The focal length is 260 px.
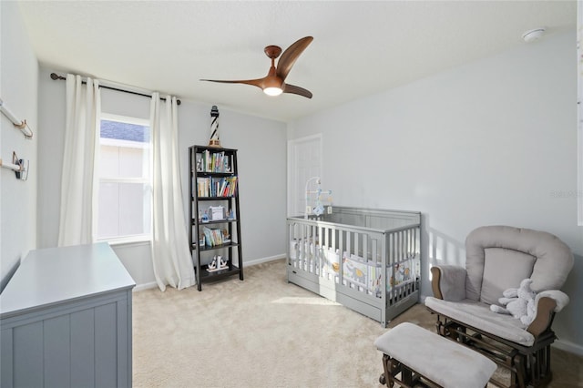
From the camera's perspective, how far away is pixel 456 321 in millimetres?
1795

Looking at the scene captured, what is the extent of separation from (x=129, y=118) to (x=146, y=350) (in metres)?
2.53

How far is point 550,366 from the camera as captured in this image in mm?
1812

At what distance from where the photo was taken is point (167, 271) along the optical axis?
321 cm

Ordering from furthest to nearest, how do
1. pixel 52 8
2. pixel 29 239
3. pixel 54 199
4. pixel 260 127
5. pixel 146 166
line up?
pixel 260 127
pixel 146 166
pixel 54 199
pixel 29 239
pixel 52 8

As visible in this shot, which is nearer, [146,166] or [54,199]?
[54,199]

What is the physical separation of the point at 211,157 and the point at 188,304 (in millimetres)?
1837

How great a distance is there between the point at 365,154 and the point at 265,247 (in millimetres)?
2210

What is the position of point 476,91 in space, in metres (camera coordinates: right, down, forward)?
(1.75, -0.97, 2.45)

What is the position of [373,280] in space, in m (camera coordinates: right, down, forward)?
(0.77, 0.82, 2.43)

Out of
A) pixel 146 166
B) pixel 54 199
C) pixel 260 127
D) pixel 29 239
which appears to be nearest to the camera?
pixel 29 239

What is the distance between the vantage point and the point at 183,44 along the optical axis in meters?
2.15

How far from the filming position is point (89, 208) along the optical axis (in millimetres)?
2770

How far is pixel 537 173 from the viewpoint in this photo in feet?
6.97

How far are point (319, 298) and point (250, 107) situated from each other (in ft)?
9.15

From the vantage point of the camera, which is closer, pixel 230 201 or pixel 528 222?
pixel 528 222

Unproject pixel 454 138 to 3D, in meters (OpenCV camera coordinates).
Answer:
(1.64, -0.56, 2.61)

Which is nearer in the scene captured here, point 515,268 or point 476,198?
point 515,268

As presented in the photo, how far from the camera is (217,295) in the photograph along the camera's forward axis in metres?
3.01

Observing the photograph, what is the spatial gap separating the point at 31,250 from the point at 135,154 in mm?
1506

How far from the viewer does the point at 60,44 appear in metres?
2.15

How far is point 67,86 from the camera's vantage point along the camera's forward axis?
2654mm

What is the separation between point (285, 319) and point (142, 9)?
8.86 feet
